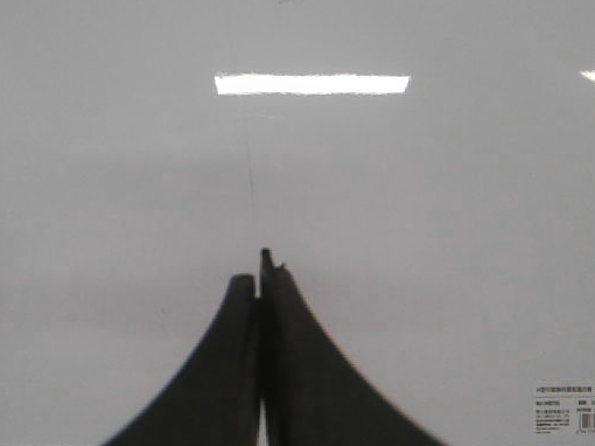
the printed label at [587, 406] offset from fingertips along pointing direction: 6.1 in
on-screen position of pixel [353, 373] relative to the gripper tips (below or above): below
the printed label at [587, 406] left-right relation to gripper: right
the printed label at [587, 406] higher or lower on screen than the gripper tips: lower
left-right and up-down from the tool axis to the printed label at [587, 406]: right 7.1 in and down 6.7 in
